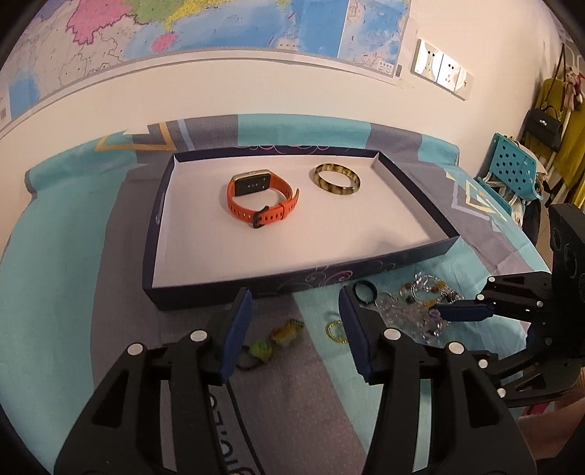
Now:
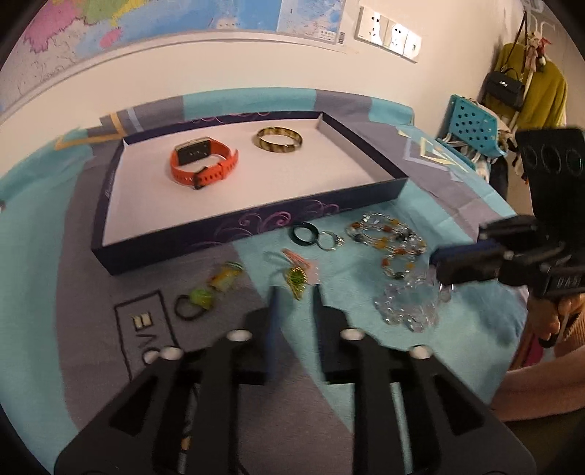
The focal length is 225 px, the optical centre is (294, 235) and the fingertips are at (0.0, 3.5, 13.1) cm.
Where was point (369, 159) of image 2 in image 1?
[424, 212]
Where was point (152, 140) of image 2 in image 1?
[206, 161]
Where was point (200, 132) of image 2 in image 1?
[258, 161]
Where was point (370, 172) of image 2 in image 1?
[426, 227]
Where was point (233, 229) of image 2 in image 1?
[297, 284]
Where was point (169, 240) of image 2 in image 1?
[229, 289]
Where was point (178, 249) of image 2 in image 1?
[237, 297]
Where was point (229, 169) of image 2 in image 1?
[290, 210]
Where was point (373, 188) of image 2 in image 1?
[428, 247]
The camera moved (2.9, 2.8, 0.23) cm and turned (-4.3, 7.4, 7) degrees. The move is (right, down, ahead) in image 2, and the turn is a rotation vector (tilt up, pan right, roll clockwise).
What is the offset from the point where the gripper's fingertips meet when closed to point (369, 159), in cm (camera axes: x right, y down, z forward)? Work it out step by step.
In image 1: (424, 212)
Lens distortion: significant, but it mostly cancels in the depth
Corrected for the turn = (424, 212) rotated by (4.3, -7.4, -7) degrees = (385, 183)
Shift in y = 183 - 159 = 24 px
Pixels from centre = 183 - 235 = -52 px
Depth = (focal length · move down - pixels from centre · move ahead) / shift = (225 · 2.8 - (-52) · 0.23) / 24 = (630 - (-11.96)) / 24 = 641.96 / 24 = 26.7 cm
Right of the camera ≈ 9.7 cm
Down from the camera ≈ -9.8 cm
Offset = (right, down, depth) - fingertips = (9.7, -9.8, 26.7) - (0.0, 3.5, 13.1) = (9.7, -13.3, 13.6) cm
Between the fingers? no
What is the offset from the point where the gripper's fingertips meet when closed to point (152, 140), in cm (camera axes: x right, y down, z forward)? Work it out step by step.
In image 1: (206, 161)
Lens distortion: too large to triangulate
Estimated depth ≈ 22.4 cm
Right of the camera ≈ -17.8 cm
Down from the camera ≈ -12.0 cm
Offset = (right, down, depth) - fingertips = (-17.8, -12.0, 22.4) - (0.0, 3.5, 13.1) = (-17.8, -15.5, 9.3) cm
Between the fingers? no
